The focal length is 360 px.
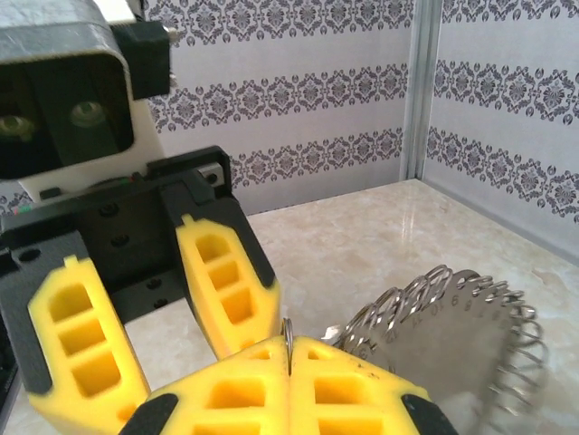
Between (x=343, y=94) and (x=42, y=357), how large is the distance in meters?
0.71

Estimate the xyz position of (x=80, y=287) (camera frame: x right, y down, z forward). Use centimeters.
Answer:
(-6.5, 2.1, 11.0)

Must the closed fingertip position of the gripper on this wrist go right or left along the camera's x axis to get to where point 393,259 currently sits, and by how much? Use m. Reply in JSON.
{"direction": "right", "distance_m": 0.155}

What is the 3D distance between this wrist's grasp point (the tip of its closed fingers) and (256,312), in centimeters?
2.7

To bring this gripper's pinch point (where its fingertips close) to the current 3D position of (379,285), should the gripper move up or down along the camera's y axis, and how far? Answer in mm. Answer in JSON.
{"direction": "down", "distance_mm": 53}

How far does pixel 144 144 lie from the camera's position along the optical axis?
142mm

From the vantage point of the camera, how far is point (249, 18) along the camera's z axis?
0.60 meters

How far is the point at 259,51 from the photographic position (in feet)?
2.06

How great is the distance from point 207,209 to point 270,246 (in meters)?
0.46

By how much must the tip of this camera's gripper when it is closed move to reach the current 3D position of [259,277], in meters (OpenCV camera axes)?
(-0.011, -0.016, 0.030)

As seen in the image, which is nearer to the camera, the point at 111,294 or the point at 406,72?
the point at 111,294

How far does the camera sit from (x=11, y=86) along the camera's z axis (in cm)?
8.3

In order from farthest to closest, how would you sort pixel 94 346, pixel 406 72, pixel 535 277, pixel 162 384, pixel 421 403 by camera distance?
pixel 406 72, pixel 535 277, pixel 162 384, pixel 94 346, pixel 421 403

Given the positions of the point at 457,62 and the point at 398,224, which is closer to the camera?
the point at 398,224

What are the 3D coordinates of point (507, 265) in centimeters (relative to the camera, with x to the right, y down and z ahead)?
(31.0, 6.3, 50.1)

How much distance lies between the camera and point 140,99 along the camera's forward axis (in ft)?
0.37

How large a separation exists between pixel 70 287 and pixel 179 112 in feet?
1.89

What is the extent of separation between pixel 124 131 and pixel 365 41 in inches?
26.93

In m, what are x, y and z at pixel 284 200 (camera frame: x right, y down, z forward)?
(-0.011, -0.045, 0.776)

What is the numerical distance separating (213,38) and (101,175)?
54.1 centimetres

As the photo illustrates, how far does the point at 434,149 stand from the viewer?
776mm

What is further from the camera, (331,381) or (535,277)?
(535,277)

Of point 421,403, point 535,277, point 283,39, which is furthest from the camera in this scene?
point 283,39

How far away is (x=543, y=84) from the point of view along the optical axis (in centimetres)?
52.6

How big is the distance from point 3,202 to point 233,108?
1.393 ft

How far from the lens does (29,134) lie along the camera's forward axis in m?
0.10

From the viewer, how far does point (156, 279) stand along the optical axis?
0.525 ft
